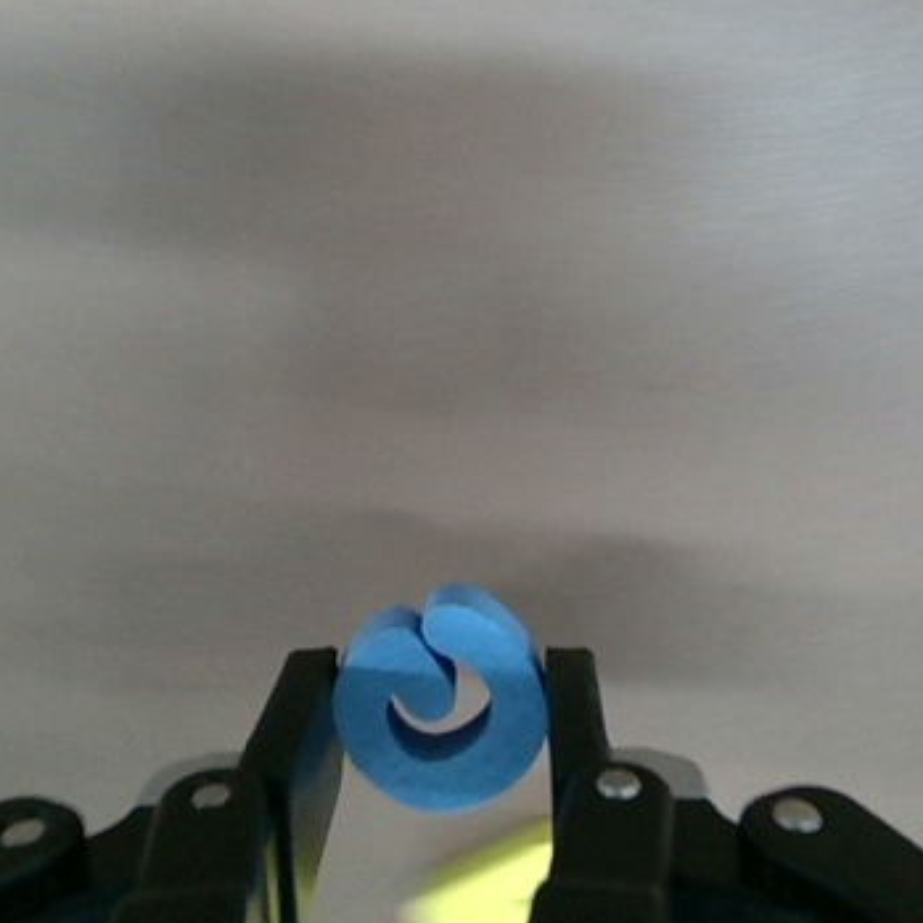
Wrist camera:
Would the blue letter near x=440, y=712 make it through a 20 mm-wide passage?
no
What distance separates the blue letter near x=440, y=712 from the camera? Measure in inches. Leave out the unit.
5.7
